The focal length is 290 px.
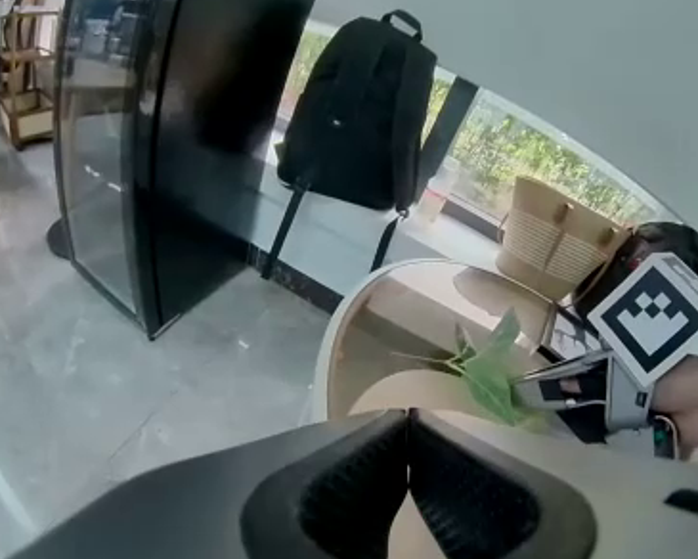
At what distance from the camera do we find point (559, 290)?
2.224 feet

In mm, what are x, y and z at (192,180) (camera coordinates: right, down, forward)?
(-351, -211, 604)

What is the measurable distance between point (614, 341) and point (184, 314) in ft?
3.115

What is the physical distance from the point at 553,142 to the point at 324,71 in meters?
0.774

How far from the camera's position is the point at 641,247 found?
52.8 cm

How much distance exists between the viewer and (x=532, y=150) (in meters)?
0.824

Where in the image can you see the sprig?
[496,370]

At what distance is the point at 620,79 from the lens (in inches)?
18.76

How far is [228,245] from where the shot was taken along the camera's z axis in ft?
2.896

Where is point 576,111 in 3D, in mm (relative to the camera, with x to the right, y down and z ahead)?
(621, -478, 580)

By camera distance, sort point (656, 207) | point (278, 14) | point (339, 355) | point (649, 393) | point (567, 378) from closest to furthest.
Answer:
point (649, 393), point (567, 378), point (339, 355), point (278, 14), point (656, 207)

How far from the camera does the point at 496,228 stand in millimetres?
915

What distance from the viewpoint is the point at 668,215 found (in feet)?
1.937

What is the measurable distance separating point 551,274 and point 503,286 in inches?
9.33

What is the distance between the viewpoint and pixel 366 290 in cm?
38.4

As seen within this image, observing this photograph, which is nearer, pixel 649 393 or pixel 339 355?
pixel 649 393

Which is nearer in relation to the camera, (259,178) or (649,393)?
(649,393)

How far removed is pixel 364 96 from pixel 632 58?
77.6cm
